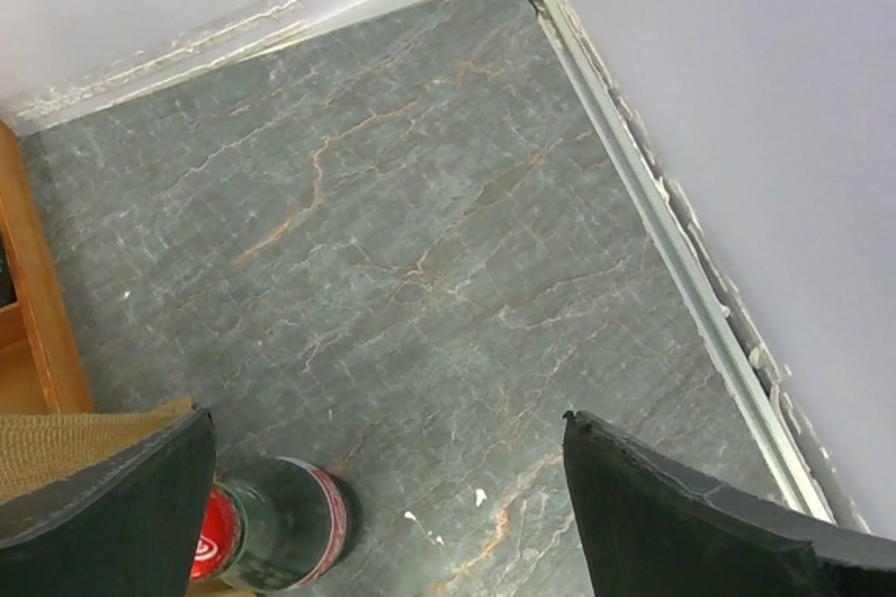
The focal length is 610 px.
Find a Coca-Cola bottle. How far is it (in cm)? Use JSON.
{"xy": [281, 521], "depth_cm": 21.3}
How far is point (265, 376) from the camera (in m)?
0.422
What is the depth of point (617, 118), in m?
0.461
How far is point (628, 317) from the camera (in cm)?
42.3
